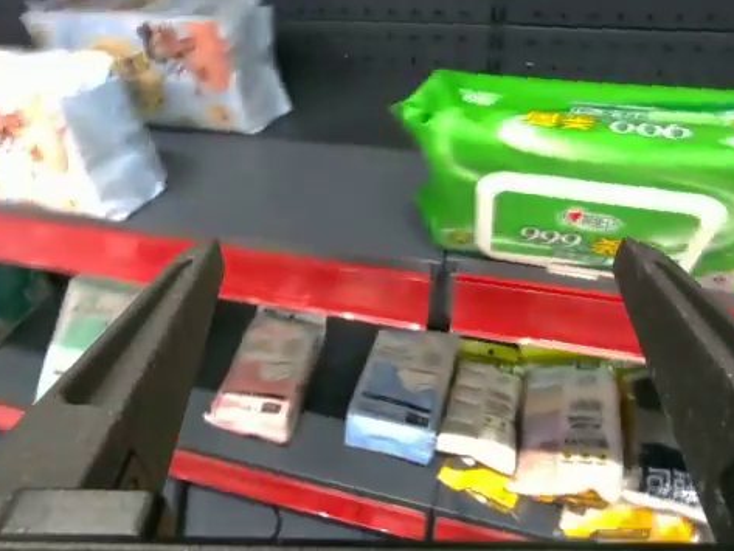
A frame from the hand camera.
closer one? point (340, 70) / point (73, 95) point (73, 95)
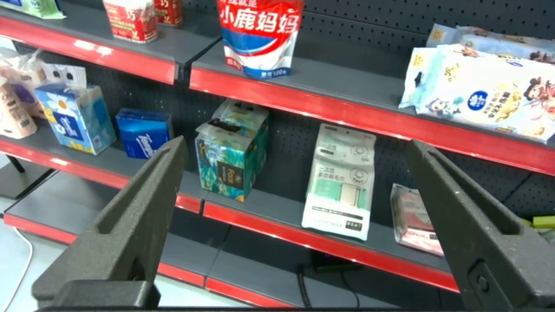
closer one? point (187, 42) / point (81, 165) point (187, 42)
